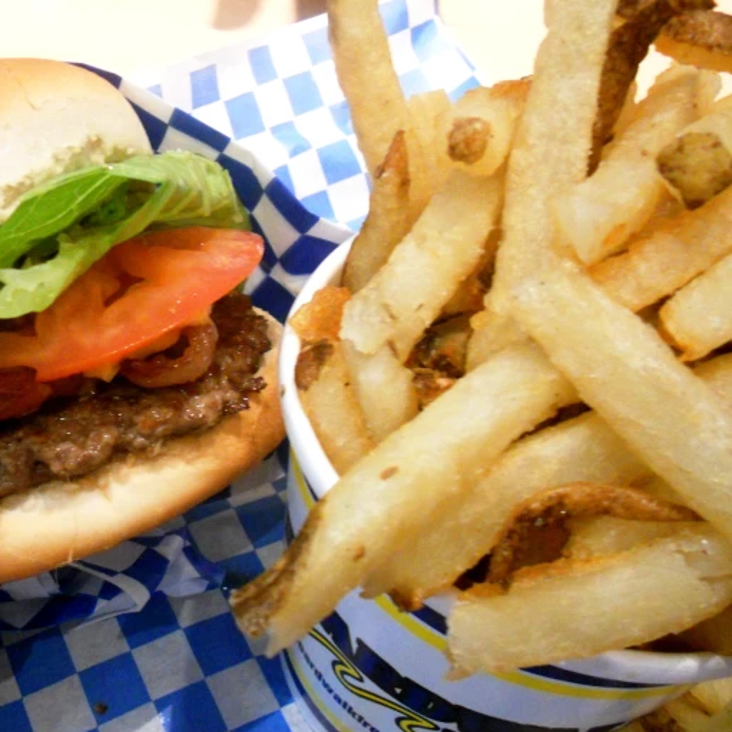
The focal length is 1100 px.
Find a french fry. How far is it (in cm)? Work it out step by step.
Location: (398, 490)
Edges: (247, 631), (545, 358)
Size in the image = sqrt((545 - 247)**2 + (631 - 358)**2) = 404 px
True size ~ 5.9 cm
Depth = focal length * true size / size in the image = 1100 * 5.9 / 404 = 16.1 cm
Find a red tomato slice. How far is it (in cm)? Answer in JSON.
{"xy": [119, 304], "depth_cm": 25.1}
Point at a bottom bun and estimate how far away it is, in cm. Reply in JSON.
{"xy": [83, 504], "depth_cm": 24.3}
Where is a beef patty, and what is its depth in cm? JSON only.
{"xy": [66, 436], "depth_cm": 24.2}
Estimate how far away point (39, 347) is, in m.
0.244
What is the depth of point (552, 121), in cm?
17.3
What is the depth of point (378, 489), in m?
0.159
